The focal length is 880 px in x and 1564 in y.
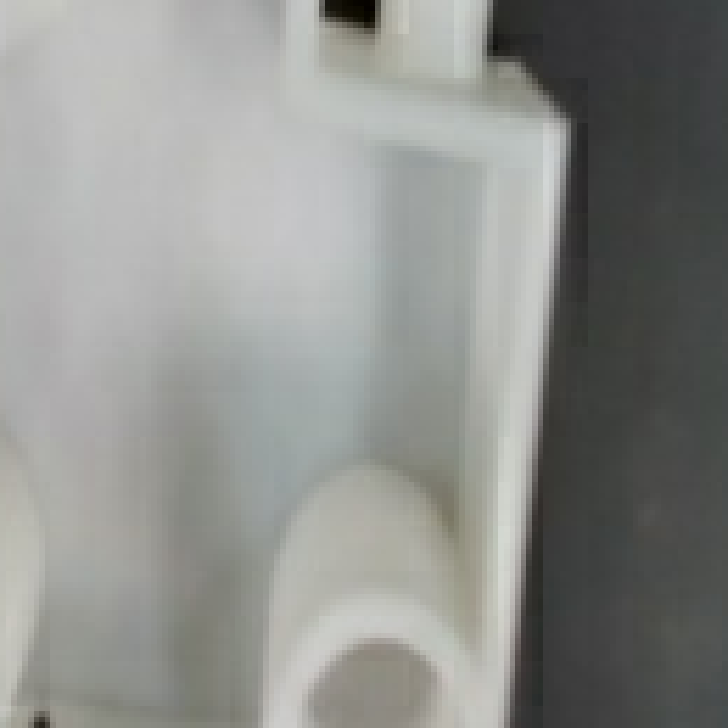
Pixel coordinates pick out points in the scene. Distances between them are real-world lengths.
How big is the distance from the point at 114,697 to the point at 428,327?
6.4 cm

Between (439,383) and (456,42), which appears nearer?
(456,42)

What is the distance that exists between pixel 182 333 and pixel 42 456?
25mm

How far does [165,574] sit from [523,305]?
0.068 meters

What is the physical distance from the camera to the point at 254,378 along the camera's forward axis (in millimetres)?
141

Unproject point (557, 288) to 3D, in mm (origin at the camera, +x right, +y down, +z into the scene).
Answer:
(31, -7, 143)

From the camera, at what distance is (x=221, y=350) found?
140 mm

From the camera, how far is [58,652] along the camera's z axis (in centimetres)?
14.9

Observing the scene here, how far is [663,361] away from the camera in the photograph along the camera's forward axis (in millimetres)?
146

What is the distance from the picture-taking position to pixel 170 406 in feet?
0.465

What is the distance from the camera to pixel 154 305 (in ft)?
0.454

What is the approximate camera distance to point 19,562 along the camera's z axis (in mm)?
135

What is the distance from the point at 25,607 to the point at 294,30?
68mm

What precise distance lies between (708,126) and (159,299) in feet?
0.288

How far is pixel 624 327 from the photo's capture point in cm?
14.5

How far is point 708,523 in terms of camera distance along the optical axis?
0.152 metres

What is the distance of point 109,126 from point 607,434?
3.34 inches

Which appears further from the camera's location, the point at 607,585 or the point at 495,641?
the point at 607,585

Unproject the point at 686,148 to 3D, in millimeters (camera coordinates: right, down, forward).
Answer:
(51, -19, 140)

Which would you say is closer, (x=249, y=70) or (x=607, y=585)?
(x=249, y=70)

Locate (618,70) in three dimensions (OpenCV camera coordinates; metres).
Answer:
(0.040, -0.026, 0.137)
